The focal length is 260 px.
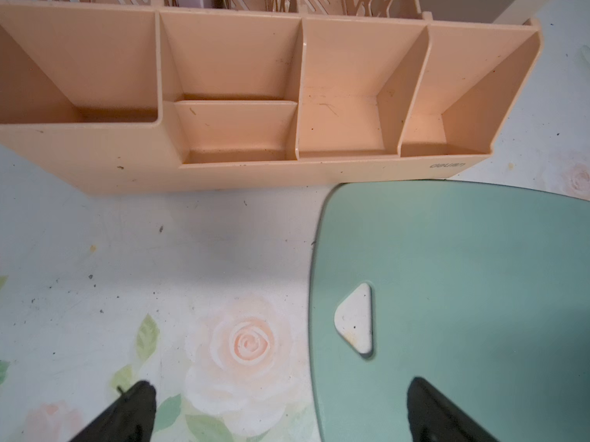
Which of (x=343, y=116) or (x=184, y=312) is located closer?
(x=184, y=312)

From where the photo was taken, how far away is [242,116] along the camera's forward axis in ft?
0.576

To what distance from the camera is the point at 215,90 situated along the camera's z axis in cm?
19.4

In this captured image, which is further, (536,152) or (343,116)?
(536,152)

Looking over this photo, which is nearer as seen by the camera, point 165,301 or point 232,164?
point 232,164

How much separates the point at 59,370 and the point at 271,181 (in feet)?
0.657

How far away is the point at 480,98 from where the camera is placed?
0.752 ft

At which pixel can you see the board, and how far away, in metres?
[481,288], 0.250 metres

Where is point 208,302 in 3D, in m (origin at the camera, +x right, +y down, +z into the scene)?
(-0.069, 0.061, 0.203)

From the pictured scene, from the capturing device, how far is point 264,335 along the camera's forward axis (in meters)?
0.207

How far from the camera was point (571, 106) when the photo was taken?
0.318m

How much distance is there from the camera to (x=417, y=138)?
0.260 metres

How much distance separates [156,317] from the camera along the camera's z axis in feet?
0.634

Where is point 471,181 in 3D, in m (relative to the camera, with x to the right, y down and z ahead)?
(0.176, -0.037, 0.272)

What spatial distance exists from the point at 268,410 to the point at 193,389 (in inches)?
2.31

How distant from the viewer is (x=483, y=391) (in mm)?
232

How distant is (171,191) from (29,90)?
9.5 centimetres

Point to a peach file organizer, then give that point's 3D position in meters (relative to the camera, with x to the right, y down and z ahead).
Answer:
(238, 107), at (-0.037, -0.068, 0.166)

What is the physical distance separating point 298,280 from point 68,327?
175mm
